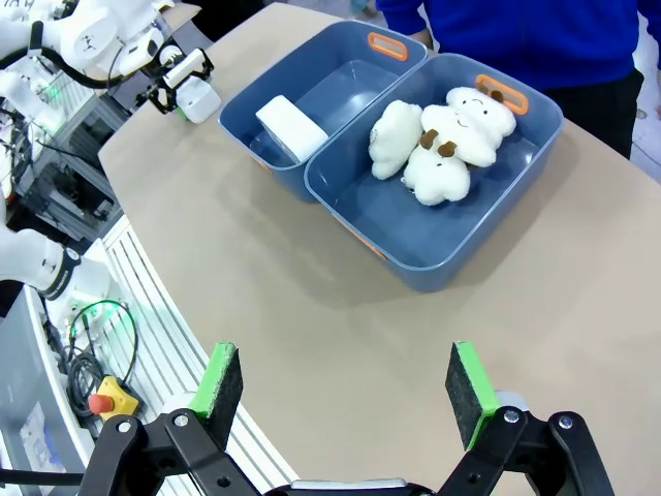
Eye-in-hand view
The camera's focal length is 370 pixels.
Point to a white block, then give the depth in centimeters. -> 291,126, 46.8 cm
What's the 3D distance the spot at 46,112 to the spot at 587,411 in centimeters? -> 173.6
